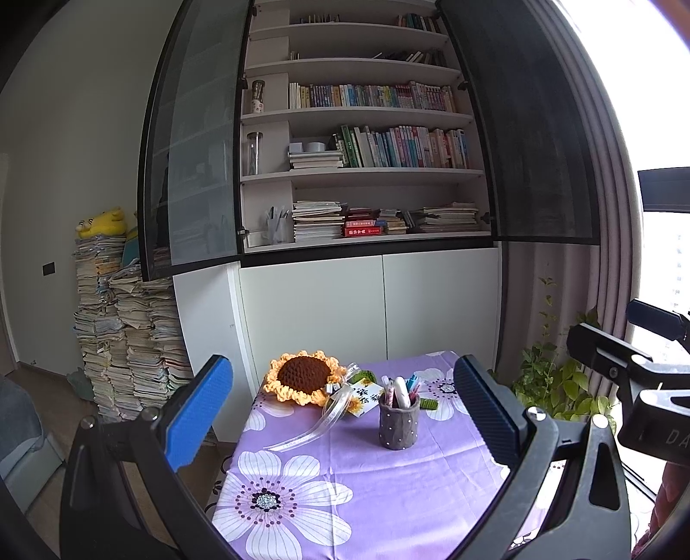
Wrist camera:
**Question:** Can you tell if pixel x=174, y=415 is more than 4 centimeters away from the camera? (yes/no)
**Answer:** yes

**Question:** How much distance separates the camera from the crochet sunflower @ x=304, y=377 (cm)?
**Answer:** about 58.5 centimeters

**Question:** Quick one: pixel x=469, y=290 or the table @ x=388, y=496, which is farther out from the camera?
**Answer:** pixel x=469, y=290

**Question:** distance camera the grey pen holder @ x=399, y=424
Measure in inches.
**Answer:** about 15.5 inches

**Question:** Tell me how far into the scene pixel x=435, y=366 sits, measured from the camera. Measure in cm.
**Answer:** about 70.7 centimeters

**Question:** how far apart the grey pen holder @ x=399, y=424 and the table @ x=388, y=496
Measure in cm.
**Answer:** about 12.8 centimeters

